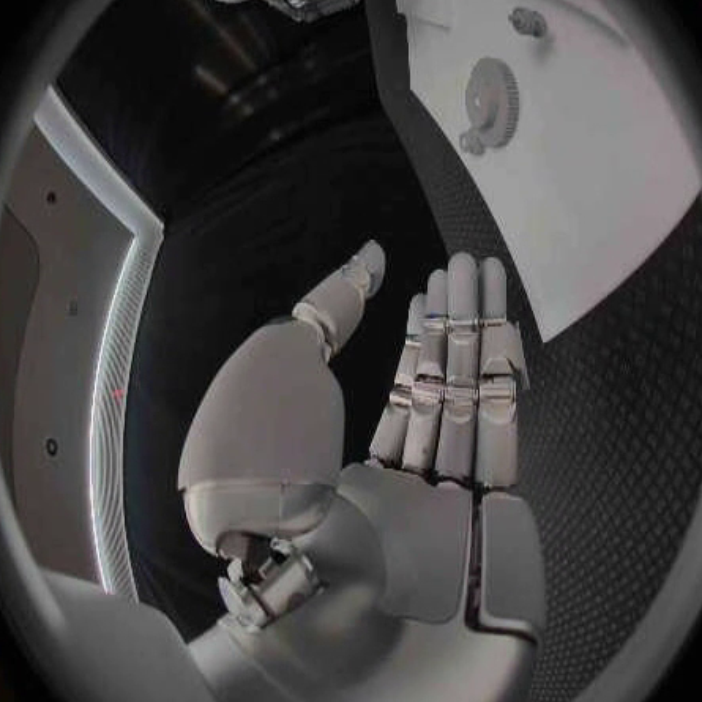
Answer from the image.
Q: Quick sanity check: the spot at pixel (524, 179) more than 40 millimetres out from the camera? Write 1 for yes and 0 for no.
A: 1
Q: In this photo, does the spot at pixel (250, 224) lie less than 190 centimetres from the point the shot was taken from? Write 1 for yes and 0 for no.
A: 1
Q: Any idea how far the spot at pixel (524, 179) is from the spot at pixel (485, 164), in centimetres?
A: 5.7 centimetres.
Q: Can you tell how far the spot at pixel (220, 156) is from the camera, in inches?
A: 39.4 inches.
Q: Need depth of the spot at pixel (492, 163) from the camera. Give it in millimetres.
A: 135 millimetres.
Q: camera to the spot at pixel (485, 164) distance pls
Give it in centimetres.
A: 14.7 centimetres.
